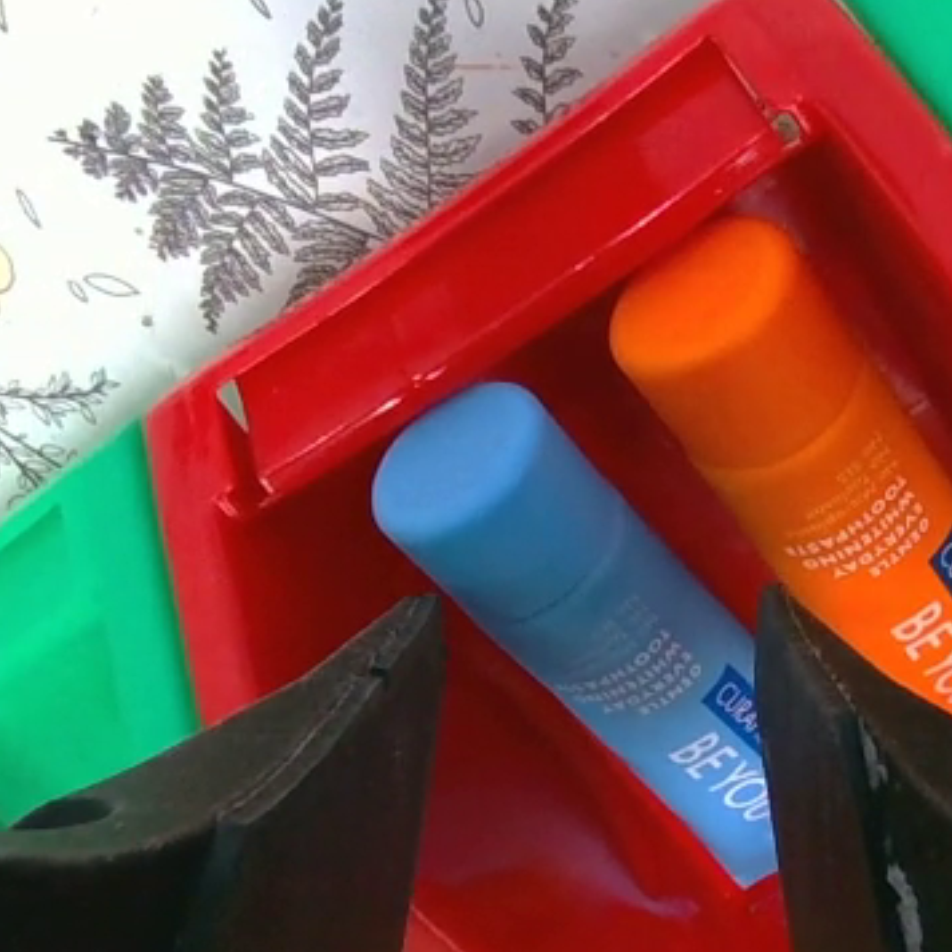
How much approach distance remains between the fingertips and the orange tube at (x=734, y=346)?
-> 0.016 m.
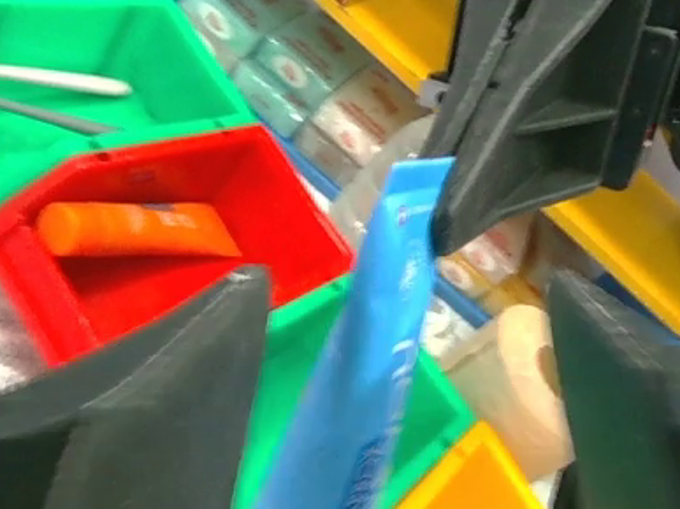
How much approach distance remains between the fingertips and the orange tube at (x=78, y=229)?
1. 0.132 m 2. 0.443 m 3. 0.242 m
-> 1. 0.132 m
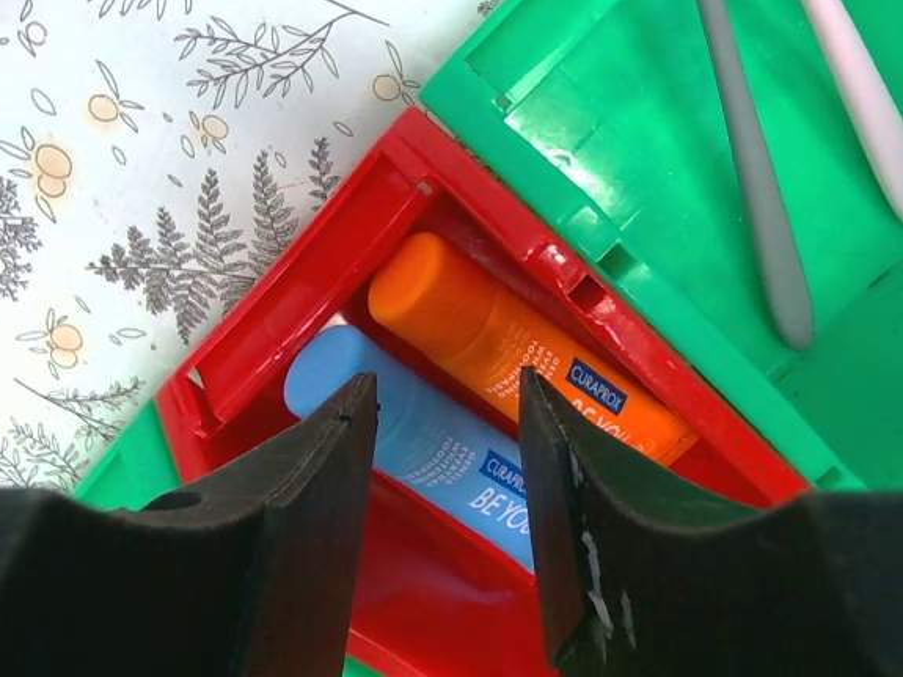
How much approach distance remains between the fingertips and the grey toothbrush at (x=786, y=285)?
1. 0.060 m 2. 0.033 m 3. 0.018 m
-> 1. 0.060 m
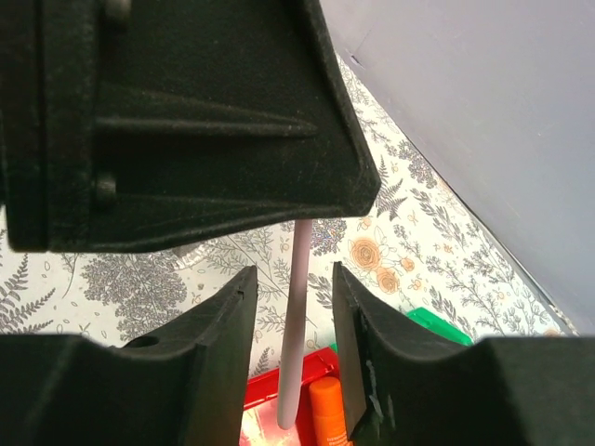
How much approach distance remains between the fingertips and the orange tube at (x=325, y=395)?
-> 0.007 m.
